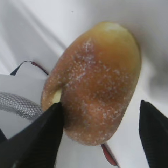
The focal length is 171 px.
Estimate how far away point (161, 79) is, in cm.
12.8
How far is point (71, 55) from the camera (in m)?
0.104
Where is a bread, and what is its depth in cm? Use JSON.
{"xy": [95, 84], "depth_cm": 10.2}
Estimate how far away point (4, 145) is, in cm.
7.0
